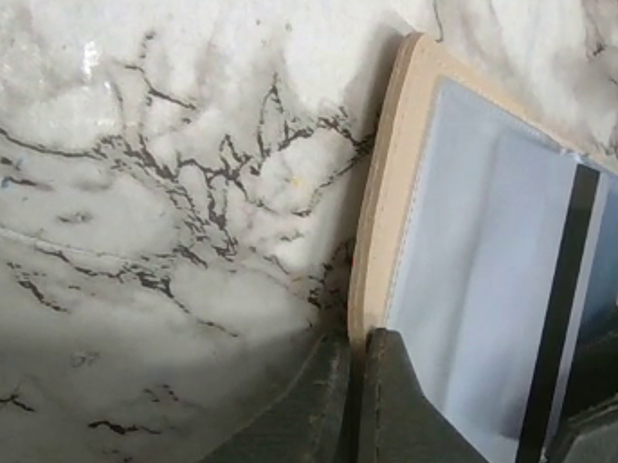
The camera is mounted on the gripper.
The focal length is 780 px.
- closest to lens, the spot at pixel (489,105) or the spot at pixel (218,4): The spot at pixel (218,4).
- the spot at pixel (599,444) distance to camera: 0.18 meters.
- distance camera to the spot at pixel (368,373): 0.12 meters.
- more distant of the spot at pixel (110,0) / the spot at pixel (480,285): The spot at pixel (480,285).
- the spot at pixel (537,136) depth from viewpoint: 0.19 meters.
